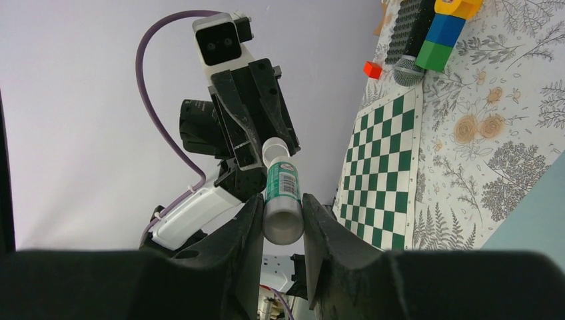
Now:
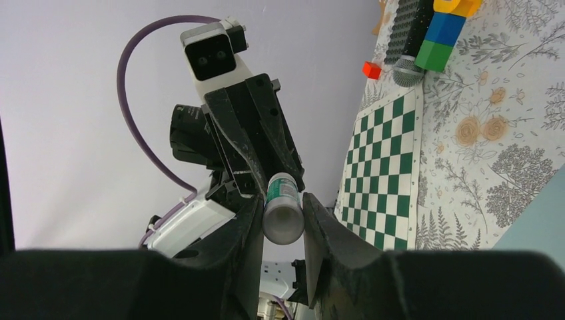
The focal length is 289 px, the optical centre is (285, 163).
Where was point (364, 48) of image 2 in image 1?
[365, 50]
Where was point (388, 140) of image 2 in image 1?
[388, 138]
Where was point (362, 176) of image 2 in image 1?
[361, 173]
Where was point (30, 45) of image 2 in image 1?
[35, 38]
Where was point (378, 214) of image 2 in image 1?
[376, 210]
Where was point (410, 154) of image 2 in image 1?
[409, 151]
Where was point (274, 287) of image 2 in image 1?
[273, 279]
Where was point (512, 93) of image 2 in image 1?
[509, 92]
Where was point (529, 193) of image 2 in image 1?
[523, 188]
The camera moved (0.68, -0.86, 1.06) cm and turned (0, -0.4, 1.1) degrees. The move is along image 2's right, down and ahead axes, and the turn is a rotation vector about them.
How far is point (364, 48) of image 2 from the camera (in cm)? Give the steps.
Same point in image 1: (365, 50)
Lens distortion: small
Corrected for the turn = (365, 50) rotated by (0, 0.4, -1.1) degrees = (365, 48)
Shift in x = 365 - 364 = 1 px, too small to triangulate
Estimated depth ≈ 77.0 cm
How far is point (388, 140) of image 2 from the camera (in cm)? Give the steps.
Same point in image 1: (388, 138)
Lens distortion: small
Corrected for the turn = (388, 138) rotated by (0, 0.4, -1.1) degrees = (390, 136)
Shift in y = 136 - 140 = -4 px, too small to triangulate
Estimated depth ≈ 57.3 cm
